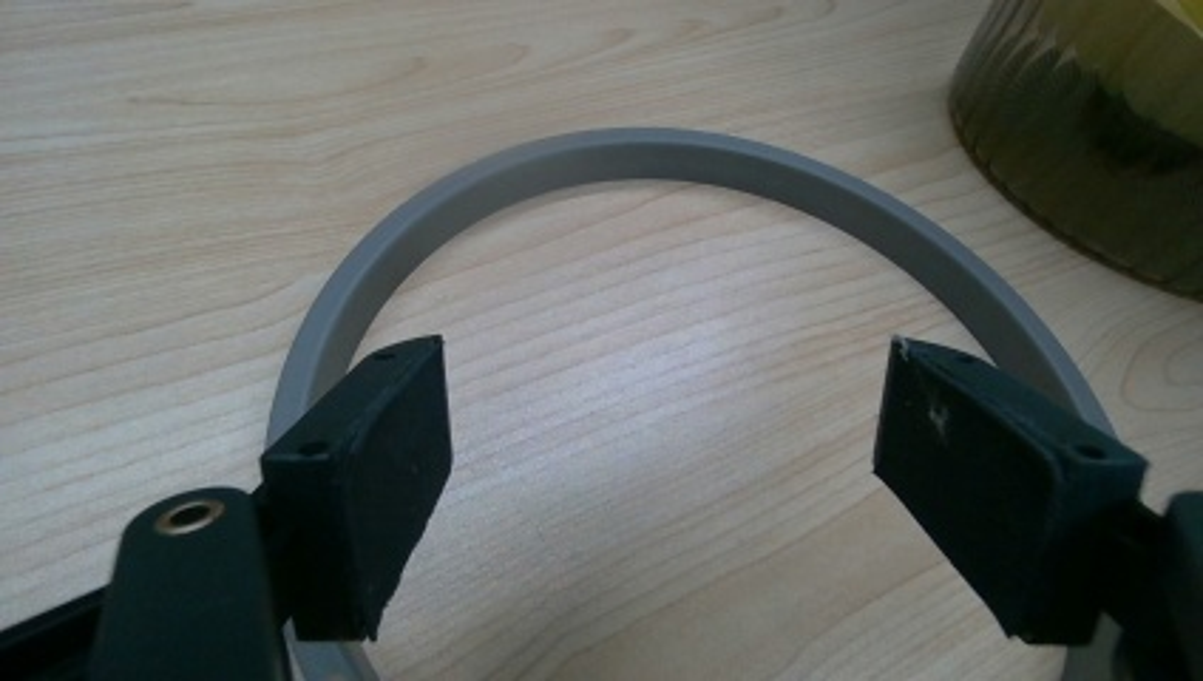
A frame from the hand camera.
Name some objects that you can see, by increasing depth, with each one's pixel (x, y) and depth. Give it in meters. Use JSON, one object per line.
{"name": "gray plastic ring", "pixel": [997, 316], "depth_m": 0.185}
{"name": "yellow translucent container", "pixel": [1088, 114], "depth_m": 0.206}

